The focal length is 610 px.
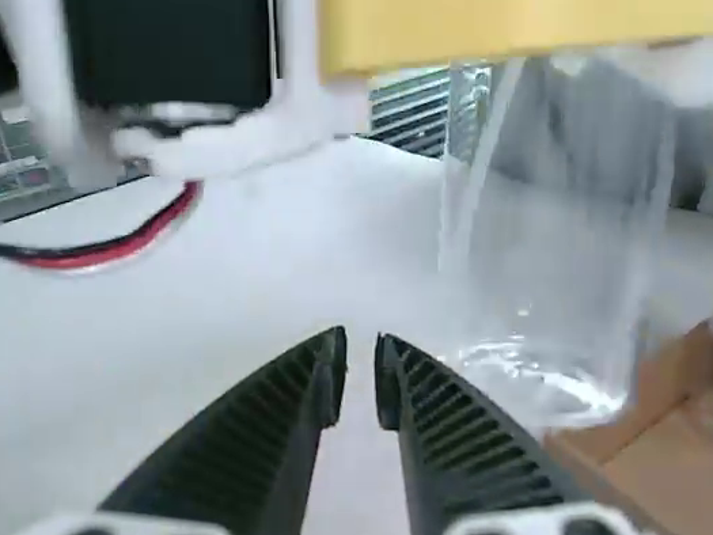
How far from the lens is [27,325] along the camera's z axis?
0.452m

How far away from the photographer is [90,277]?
500 millimetres

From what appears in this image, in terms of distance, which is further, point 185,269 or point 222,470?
point 185,269

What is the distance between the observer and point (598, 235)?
498 millimetres

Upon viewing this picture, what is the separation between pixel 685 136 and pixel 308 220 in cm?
31.9

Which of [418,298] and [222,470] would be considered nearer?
[222,470]

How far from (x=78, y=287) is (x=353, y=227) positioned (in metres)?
0.224

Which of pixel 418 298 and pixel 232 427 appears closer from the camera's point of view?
pixel 232 427

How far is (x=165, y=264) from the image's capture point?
51.0cm

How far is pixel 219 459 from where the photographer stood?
93mm

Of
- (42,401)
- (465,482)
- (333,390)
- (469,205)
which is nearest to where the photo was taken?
(465,482)

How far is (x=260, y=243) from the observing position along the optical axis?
52.6 centimetres

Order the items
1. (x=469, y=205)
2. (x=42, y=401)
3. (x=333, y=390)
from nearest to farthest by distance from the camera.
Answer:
(x=333, y=390) < (x=42, y=401) < (x=469, y=205)

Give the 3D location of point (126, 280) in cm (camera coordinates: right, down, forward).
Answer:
(-17.9, 1.0, 49.2)

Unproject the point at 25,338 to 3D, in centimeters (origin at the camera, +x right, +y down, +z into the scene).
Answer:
(-22.7, 4.9, 43.8)

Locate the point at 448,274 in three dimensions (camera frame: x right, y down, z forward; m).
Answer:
(0.071, 0.006, 0.465)

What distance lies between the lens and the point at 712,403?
335mm

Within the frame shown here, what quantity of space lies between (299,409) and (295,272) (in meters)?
0.380

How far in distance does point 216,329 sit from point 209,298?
40 mm

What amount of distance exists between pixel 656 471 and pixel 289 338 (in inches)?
9.10

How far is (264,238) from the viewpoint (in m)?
0.535

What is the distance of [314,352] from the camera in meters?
0.124

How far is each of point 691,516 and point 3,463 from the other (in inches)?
13.85
